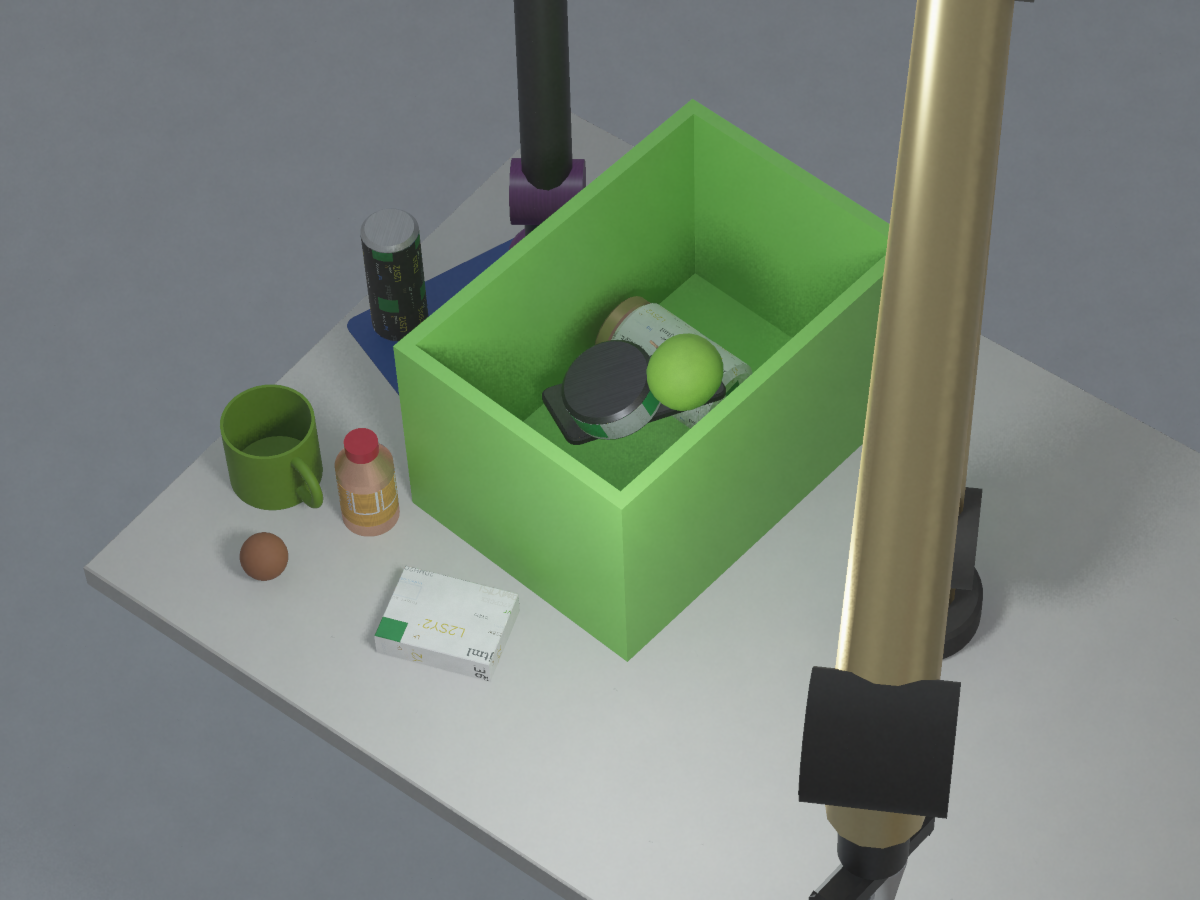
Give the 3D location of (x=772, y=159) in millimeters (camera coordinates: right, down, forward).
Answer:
(151, -255, 2891)

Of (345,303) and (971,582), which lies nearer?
(971,582)

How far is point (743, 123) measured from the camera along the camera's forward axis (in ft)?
13.561

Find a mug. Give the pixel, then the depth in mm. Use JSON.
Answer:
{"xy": [272, 448], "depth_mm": 2984}

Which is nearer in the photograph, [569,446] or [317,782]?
[569,446]

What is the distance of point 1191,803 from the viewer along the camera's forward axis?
2734 mm

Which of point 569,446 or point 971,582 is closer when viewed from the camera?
point 971,582

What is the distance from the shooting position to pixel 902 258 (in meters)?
2.192

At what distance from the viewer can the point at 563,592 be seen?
2840 millimetres

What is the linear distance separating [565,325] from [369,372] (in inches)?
8.01

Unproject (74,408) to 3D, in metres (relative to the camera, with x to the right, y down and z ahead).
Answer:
(-0.620, -0.049, 3.883)

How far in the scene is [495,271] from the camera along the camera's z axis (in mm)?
2821

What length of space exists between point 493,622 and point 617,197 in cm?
39.3

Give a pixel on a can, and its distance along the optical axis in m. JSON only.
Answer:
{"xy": [610, 390], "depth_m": 2.831}

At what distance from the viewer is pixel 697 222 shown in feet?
9.970

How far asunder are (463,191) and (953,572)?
148.1cm

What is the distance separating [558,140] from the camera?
2950 millimetres

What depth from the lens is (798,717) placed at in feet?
9.175

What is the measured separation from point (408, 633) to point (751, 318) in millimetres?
476
